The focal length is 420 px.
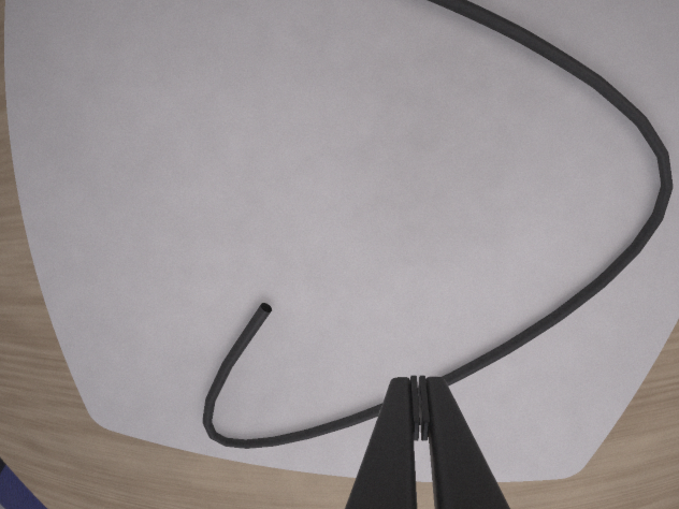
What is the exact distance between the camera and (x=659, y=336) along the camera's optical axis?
0.583ft

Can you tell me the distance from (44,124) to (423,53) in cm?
16.6

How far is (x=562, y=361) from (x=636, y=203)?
0.293 ft

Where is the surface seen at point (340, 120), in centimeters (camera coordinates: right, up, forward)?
(0.0, 4.8, 14.6)

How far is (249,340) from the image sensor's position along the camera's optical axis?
7.56 inches

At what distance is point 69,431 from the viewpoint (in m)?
0.27

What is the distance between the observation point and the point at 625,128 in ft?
0.44

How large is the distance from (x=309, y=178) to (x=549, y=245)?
102 mm

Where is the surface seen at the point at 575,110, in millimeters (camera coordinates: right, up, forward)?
(87, 55, 133)

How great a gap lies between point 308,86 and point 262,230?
0.06 m

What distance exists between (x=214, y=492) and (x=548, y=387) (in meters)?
0.25

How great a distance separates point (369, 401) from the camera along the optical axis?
8.30 inches

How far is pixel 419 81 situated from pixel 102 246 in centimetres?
15.9

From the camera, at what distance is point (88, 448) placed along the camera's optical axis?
0.905 feet

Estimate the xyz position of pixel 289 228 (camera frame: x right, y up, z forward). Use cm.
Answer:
(-2.0, 1.0, 16.8)

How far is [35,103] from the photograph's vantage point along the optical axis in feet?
0.49

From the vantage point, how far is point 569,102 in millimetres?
132

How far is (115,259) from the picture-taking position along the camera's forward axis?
0.605 feet
